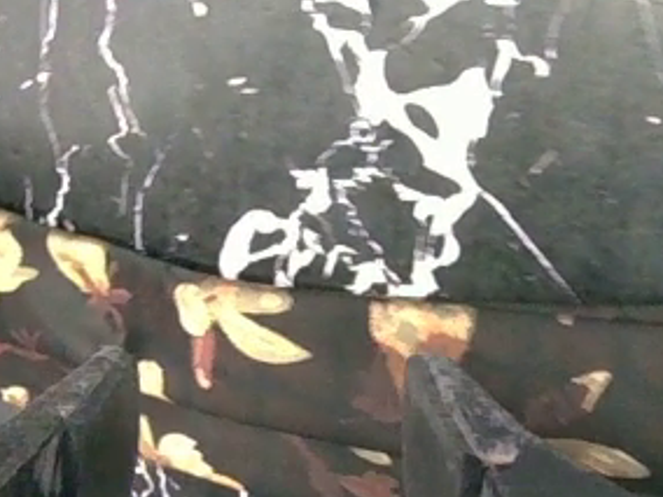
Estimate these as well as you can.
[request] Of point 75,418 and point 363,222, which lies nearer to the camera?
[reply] Point 75,418
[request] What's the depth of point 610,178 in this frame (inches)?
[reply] 7.4 inches
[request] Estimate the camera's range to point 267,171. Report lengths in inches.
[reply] 8.7 inches
